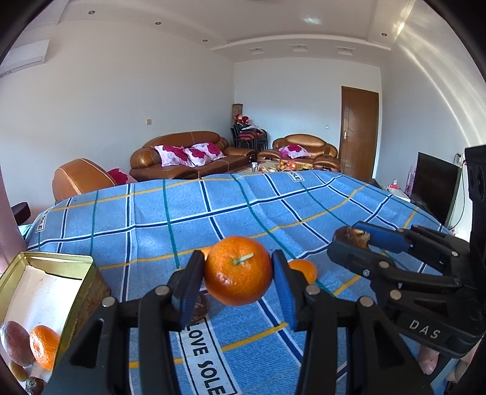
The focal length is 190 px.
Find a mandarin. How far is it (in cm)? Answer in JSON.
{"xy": [238, 273], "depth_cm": 9.9}
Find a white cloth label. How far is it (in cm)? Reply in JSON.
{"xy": [206, 348], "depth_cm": 13.2}
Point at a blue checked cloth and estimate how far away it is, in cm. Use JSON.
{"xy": [142, 231], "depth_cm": 28.7}
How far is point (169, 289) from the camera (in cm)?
7.6
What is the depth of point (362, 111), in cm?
297.4
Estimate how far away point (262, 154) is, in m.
3.331
